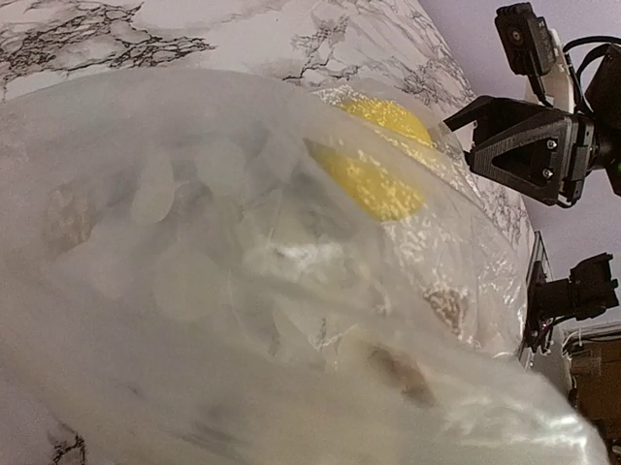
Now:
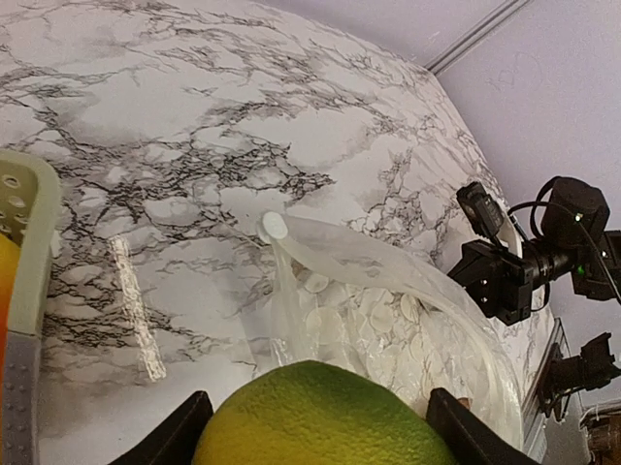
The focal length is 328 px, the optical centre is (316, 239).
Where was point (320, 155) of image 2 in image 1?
[193, 14]
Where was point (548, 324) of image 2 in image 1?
[529, 238]
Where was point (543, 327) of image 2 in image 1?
[525, 242]
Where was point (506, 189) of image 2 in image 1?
[473, 82]
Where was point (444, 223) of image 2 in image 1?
hidden
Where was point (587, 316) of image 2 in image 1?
[571, 231]
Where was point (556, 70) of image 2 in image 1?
out of view
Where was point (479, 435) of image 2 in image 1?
on the gripper
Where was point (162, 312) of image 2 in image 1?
out of view
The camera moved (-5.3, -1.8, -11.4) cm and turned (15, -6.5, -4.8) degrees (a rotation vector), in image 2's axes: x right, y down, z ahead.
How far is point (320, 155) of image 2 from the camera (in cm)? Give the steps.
In image 1: (193, 14)
Lens distortion: too large to triangulate
Estimated depth ≈ 32.4 cm
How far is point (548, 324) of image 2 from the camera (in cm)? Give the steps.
In image 1: (529, 238)
Lens distortion: too large to triangulate
Estimated depth ≈ 57.9 cm
